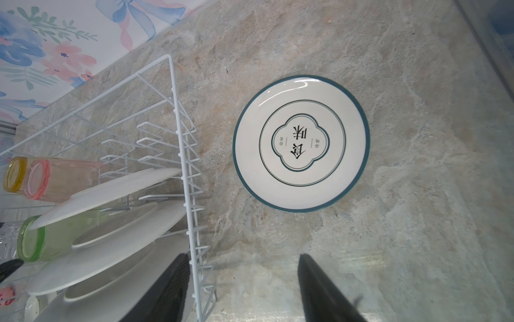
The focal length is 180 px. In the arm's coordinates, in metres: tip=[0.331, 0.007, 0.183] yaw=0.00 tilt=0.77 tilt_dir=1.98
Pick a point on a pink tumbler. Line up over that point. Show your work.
Pink tumbler: pixel (55, 180)
Where the gripper would land: (285, 226)
Error right in the image ≈ -0.350 m
Error up in the image ≈ 0.065 m
Image right, in the arm's axes = (cos(yaw), sin(yaw)) = (cos(0.00), sin(0.00)) = (1.000, 0.000)
Image up, in the arm's axes = (-sin(yaw), cos(yaw)) = (0.000, 1.000)
Move = error right · image right + error up · image up = -0.350 · (1.000, 0.000) + 0.065 · (0.000, 1.000) = (-0.350, 0.065) m
Target = tip + move = (0.331, 0.007) + (-0.350, 0.065) = (-0.019, 0.072) m
Length of the move = √((-0.350)² + 0.065²) = 0.356 m
Lined up before moving (within 0.02 m)? 0.356 ≥ 0.02, so no
